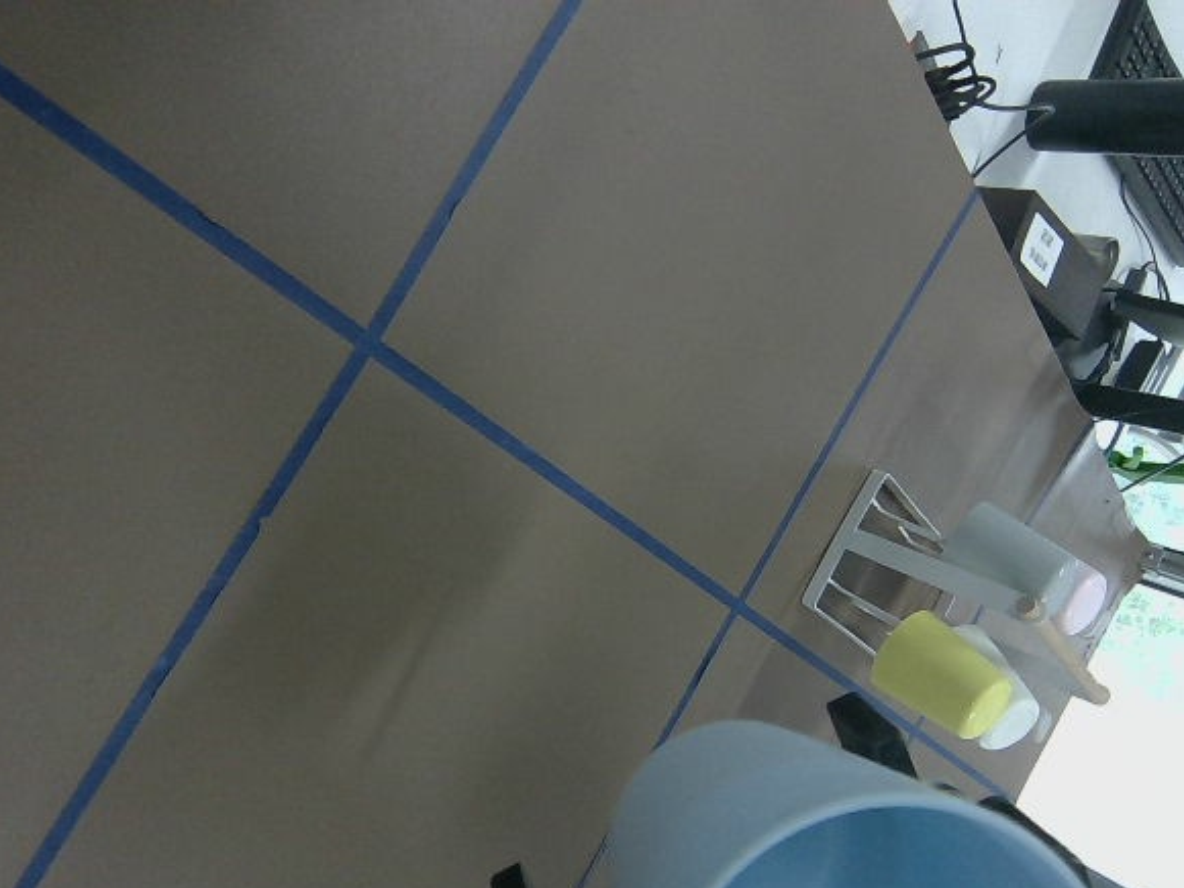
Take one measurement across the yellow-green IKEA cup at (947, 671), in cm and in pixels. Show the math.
Real size ≈ 6.4 cm
Opposite edges: (920, 712), (967, 642)
Apparent size = √((967 - 920)² + (712 - 642)²) = 84 px
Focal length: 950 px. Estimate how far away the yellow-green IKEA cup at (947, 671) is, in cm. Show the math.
Depth = focal length × real size / apparent size = 950 × 6.4 / 84 = 72.4 cm
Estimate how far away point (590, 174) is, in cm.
53.3
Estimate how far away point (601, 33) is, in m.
0.509
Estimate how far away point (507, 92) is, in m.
0.484
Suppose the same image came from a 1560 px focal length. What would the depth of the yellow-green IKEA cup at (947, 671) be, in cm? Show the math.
Depth = focal length × real size / apparent size = 1560 × 6.4 / 84 = 118.9 cm
